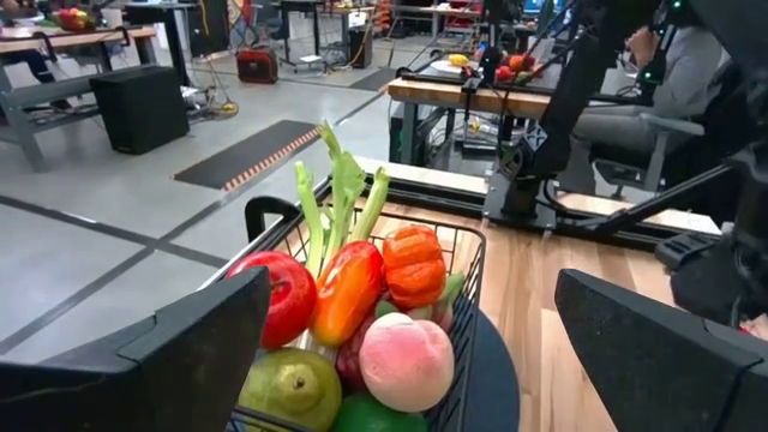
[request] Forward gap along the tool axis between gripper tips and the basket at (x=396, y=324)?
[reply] Around 16.2 centimetres.
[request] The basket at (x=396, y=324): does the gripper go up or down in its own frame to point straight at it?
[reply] Down.
